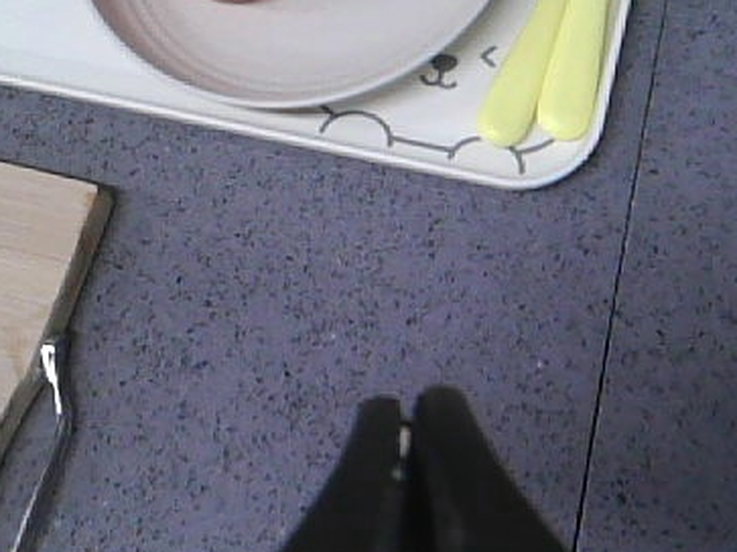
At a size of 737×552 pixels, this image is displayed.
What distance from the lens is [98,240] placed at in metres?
0.42

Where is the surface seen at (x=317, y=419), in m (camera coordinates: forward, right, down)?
(0.391, -0.019, 0.055)

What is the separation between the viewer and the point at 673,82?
0.41 meters

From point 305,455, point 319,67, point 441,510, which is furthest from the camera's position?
point 319,67

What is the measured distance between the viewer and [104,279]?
0.42m

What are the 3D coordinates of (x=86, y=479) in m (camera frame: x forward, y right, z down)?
(0.396, -0.107, 0.077)

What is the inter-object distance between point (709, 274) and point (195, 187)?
0.21 meters

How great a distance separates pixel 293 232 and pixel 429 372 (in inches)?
3.18

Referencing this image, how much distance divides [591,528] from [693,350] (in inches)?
3.01

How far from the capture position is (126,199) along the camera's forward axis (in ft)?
1.40

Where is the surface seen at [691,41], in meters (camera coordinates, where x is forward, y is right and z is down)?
(0.411, 0.136, -0.099)

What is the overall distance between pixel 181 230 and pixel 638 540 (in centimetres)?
21.5

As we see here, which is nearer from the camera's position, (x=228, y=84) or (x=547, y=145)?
(x=547, y=145)

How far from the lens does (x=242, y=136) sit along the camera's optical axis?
0.43 metres

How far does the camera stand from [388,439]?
0.10 m

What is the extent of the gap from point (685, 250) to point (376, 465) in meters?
0.32

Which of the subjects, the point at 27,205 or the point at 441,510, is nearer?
the point at 441,510

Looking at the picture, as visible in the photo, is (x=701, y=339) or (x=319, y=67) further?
(x=319, y=67)

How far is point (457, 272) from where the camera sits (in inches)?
15.69

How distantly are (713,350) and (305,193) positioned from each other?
173 millimetres

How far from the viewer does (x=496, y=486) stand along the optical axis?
91 mm

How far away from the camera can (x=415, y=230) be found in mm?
405

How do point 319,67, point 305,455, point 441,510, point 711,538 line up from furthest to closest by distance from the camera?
point 319,67, point 305,455, point 711,538, point 441,510
